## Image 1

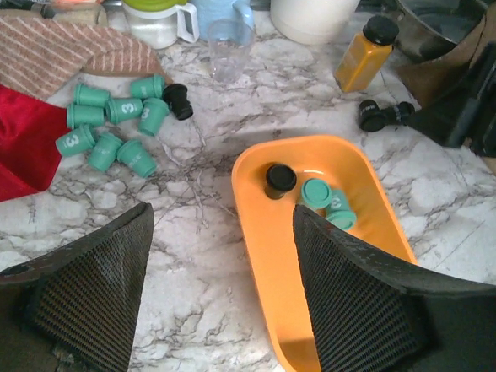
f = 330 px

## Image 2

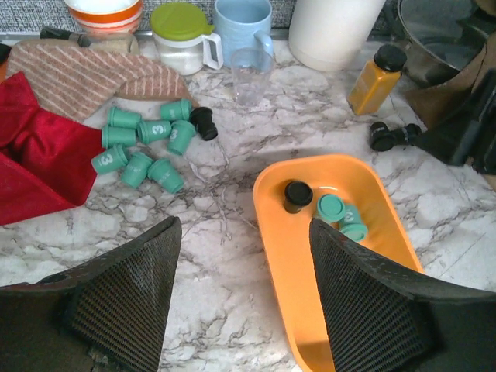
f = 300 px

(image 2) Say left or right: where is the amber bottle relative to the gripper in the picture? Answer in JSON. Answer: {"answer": "right"}
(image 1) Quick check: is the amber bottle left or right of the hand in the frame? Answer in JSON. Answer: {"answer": "right"}
